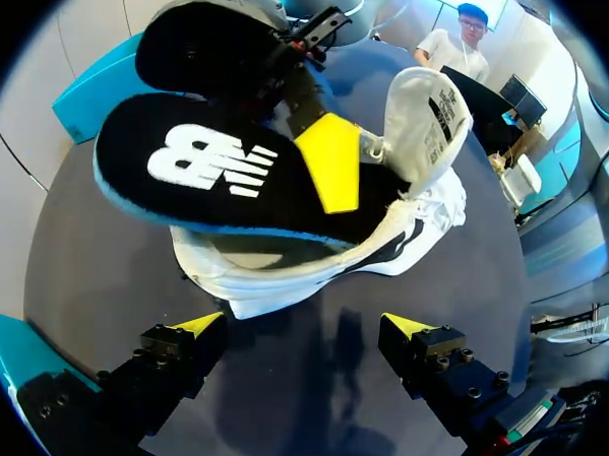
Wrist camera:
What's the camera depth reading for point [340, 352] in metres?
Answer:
About 0.169 m.
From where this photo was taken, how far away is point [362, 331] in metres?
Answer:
About 0.179 m.
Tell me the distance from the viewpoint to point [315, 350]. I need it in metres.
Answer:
About 0.169 m.
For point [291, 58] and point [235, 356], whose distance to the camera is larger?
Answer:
Point [235, 356].
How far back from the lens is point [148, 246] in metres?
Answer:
About 0.190 m.
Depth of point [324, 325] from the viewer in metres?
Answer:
About 0.179 m.
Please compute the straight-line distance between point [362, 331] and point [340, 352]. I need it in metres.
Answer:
About 0.029 m.
